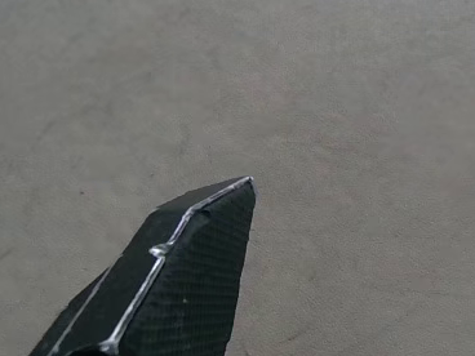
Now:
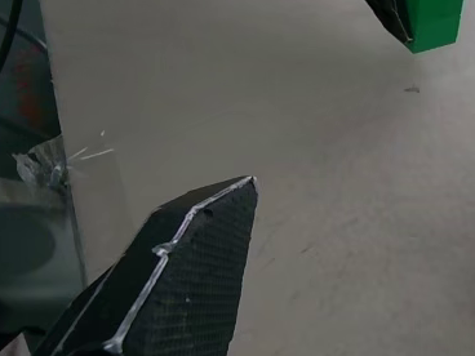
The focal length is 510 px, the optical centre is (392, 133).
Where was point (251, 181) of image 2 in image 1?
on the gripper
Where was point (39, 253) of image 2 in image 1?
out of view
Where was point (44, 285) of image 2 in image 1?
out of view
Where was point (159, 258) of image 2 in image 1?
on the gripper
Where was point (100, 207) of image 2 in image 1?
out of view
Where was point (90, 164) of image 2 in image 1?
out of view
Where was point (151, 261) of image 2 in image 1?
on the gripper
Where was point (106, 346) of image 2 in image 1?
on the gripper
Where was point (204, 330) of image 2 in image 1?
on the gripper
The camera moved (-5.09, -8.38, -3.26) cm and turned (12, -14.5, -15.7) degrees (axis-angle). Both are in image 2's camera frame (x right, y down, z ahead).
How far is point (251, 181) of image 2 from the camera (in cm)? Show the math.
Same point in image 1: it moves with the camera, so can't triangulate
Estimated depth: about 9.9 cm
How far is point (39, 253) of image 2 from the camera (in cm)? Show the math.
Same point in image 1: out of view, so can't triangulate
Estimated depth: about 34.7 cm
